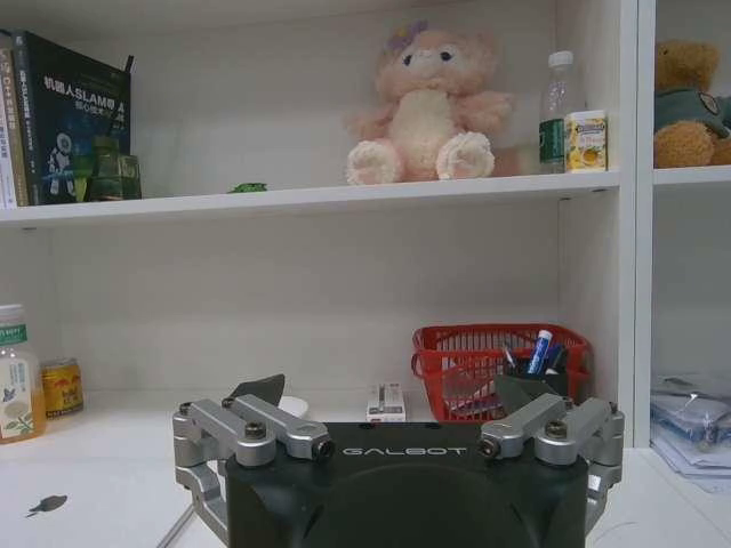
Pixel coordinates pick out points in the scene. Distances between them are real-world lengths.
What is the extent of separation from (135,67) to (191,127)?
153mm

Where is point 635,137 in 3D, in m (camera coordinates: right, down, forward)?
(0.318, -0.170, 0.530)

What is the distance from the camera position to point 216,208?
1.964 feet

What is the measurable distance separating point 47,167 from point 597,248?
2.682ft

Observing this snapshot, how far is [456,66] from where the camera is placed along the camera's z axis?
66.5cm

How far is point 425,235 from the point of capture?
2.629 ft

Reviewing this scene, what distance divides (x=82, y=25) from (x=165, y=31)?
0.132 meters

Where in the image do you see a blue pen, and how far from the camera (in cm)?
(539,345), 58.9 cm

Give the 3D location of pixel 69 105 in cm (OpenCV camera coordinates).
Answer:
(-48.0, -28.2, 71.6)

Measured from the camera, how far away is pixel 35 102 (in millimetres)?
665

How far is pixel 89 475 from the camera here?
534 millimetres

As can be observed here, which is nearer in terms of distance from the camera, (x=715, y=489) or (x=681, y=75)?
(x=715, y=489)

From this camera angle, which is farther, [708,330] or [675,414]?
[708,330]

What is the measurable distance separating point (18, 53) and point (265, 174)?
389mm

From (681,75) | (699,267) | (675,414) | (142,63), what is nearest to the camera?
(675,414)

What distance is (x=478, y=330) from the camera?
2.615 ft

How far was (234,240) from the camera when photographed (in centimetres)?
83.9

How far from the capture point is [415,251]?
80.6 cm
